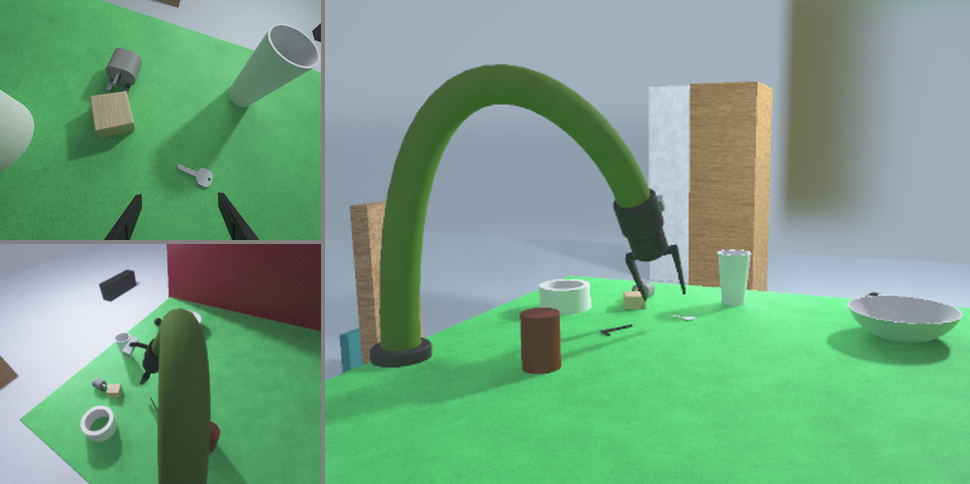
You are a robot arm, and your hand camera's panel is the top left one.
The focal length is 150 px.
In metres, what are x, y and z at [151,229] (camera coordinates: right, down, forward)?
(-0.009, 0.120, 0.168)

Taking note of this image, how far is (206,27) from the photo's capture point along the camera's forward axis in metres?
1.32

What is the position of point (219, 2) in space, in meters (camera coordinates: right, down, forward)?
(0.608, -1.188, 1.494)

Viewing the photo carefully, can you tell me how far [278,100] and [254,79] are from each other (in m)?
0.12

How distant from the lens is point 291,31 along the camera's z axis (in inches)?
6.54

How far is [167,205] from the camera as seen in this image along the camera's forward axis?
0.582 feet

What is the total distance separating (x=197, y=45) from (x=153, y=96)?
5.65 inches

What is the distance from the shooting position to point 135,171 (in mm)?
190

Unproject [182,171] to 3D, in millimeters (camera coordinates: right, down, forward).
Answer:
(29, 67, 193)

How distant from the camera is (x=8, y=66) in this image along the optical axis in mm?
231

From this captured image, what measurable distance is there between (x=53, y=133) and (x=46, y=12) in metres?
0.21

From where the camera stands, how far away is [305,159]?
0.21 meters

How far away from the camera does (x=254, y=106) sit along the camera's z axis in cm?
24.2

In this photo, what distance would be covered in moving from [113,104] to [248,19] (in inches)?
73.56

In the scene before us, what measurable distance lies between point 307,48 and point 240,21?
1.66 meters

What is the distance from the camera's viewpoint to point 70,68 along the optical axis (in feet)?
0.78

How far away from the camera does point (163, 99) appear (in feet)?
0.76
